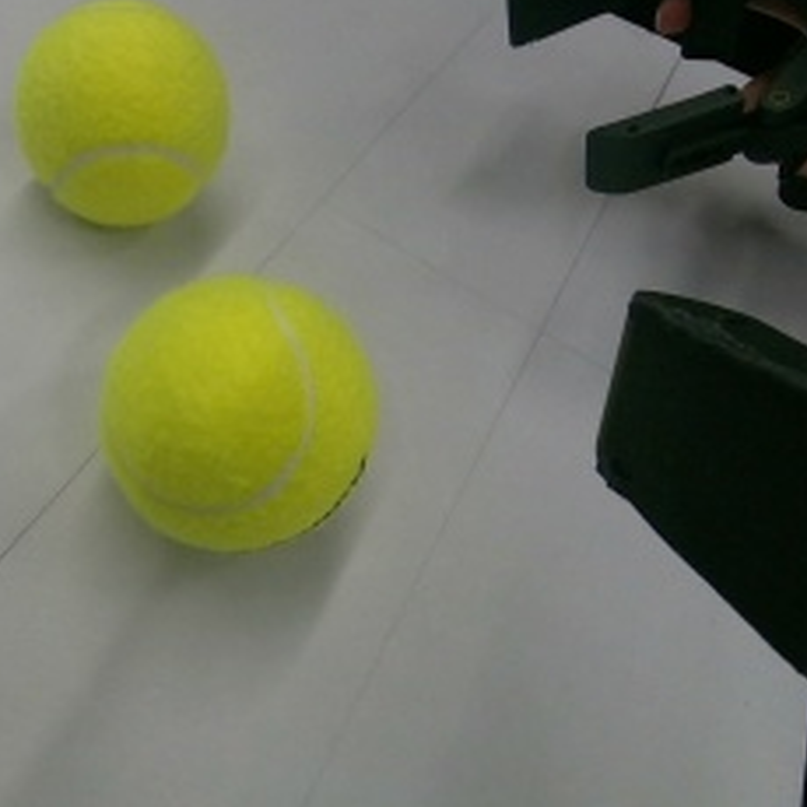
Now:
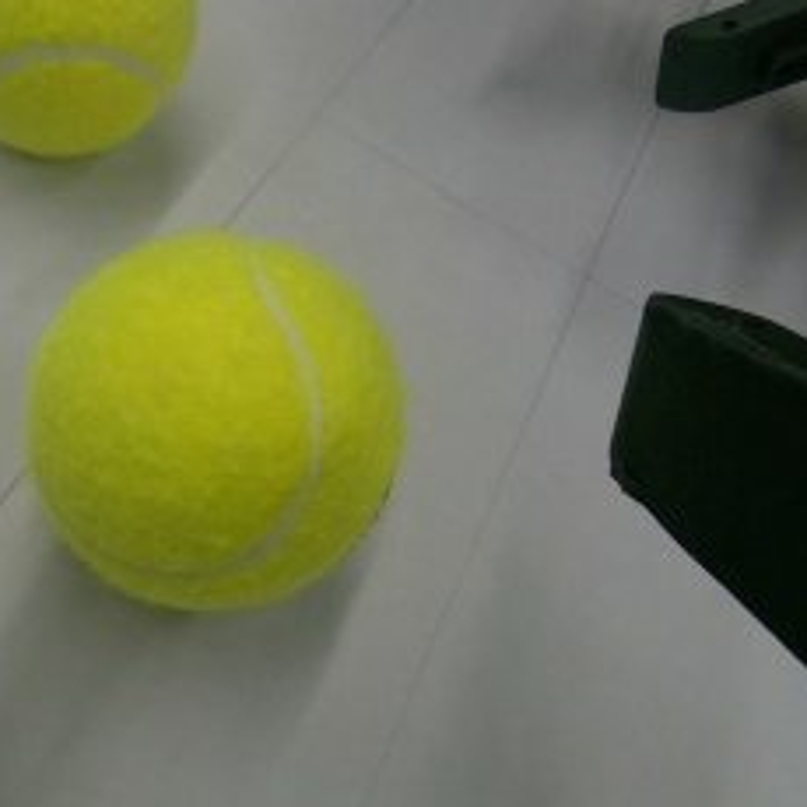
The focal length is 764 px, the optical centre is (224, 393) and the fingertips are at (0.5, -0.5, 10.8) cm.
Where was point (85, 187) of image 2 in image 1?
[138, 250]
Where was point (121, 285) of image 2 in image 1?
[174, 306]
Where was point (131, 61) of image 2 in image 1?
[180, 157]
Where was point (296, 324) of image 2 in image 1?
[296, 333]
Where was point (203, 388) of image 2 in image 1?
[232, 372]
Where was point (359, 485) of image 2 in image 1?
[340, 449]
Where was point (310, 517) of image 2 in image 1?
[304, 468]
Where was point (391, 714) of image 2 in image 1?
[371, 653]
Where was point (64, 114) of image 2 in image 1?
[127, 194]
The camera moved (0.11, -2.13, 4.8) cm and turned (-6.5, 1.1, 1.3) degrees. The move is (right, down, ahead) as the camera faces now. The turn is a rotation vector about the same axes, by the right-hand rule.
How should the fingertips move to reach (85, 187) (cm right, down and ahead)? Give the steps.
Same point in image 1: (138, 250)
Lens distortion: small
With the camera's turn undone = (138, 250) rotated by (6.5, -1.1, -1.3) degrees = (116, 160)
Shift in x = 116 − 85 = 31 px
Pixels from centre = 116 − 224 = -108 px
Depth = (focal length × move right − pixels from centre × move ahead) ÷ shift = (764 × 0.11 − (-108) × 4.8) ÷ 31 = (84.04 − (-518.4)) ÷ 31 = 602.44 ÷ 31 = 19.4 cm
Right of the camera = (x − centre x) × depth ÷ focal length = (85 − 224) × 19.4 ÷ 764 = -3.5 cm
Down from the camera = (y − centre y) × depth ÷ focal length = (187 − 393) × 19.4 ÷ 764 = -5.2 cm
Offset = (right, down, depth) − fingertips = (-3.5, -5.2, 19.4) − (0.5, -0.5, 10.8) = (-4.0, -4.7, 8.6) cm
Between the fingers? no
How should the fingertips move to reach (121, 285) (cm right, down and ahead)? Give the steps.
Same point in image 1: (174, 306)
Lens distortion: small
With the camera's turn undone = (174, 306) rotated by (6.5, -1.1, -1.3) degrees = (155, 218)
Shift in y = 218 − 285 = -67 px
Pixels from centre = 218 − 393 = -175 px
Depth = (focal length × move down − pixels from centre × move ahead) ÷ shift = (764 × (-2.13) − (-175) × 4.8) ÷ (-67) = (-1627.32 − (-840)) ÷ (-67) = -787.32 ÷ (-67) = 11.8 cm
Right of the camera = (x − centre x) × depth ÷ focal length = (121 − 224) × 11.8 ÷ 764 = -1.6 cm
Down from the camera = (y − centre y) × depth ÷ focal length = (285 − 393) × 11.8 ÷ 764 = -1.7 cm
Offset = (right, down, depth) − fingertips = (-1.6, -1.7, 11.8) − (0.5, -0.5, 10.8) = (-2.1, -1.2, 1.0) cm
Between the fingers? maybe
